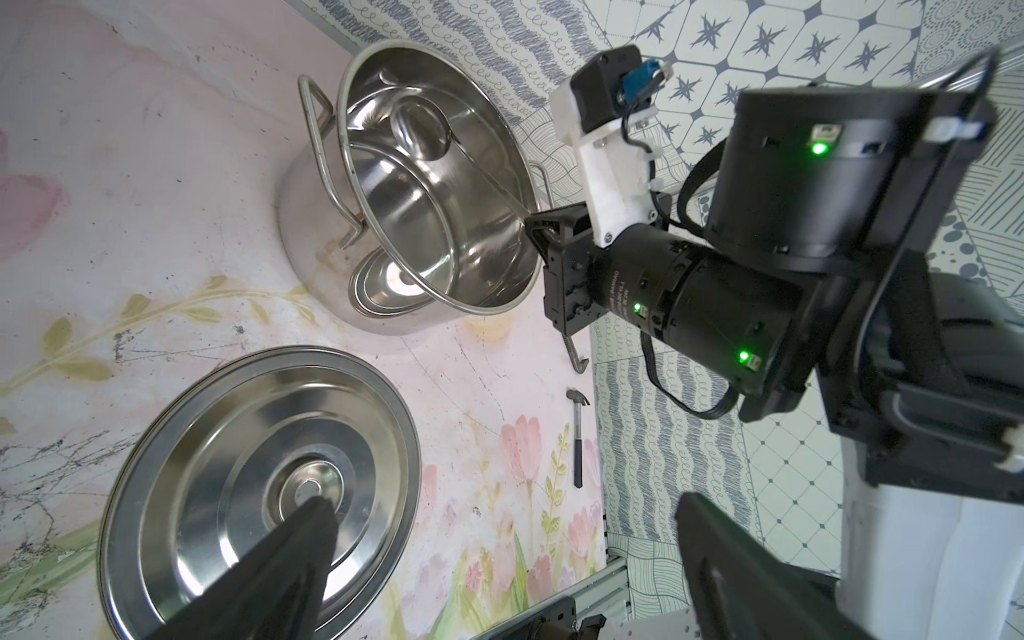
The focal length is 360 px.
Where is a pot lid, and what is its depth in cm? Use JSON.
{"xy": [293, 425], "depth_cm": 34.5}
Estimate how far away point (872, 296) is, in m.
0.14
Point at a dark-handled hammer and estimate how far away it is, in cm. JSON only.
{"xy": [574, 394], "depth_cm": 72.7}
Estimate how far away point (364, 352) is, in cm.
42.8
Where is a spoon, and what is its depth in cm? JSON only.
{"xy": [421, 127], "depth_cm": 46.6}
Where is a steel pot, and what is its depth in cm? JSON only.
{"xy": [392, 261], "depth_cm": 28.2}
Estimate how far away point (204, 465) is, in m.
0.30
